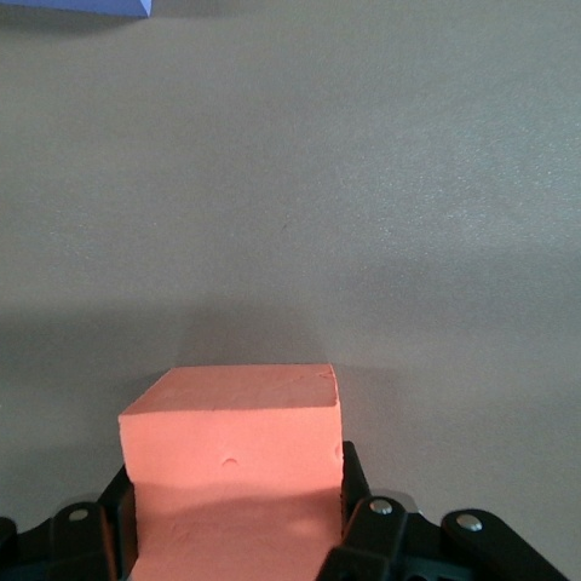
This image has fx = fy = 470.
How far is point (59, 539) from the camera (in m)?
0.102
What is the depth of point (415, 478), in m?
0.185
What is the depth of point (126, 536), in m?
0.123
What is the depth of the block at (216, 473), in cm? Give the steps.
True size ≈ 5.8 cm
Opposite edges: (129, 475), (340, 472)
Apparent size = √((340 - 129)² + (475 - 472)²) = 211 px
Distance = focal length · true size / apparent size = 470 · 5.8 / 211 = 12.9 cm
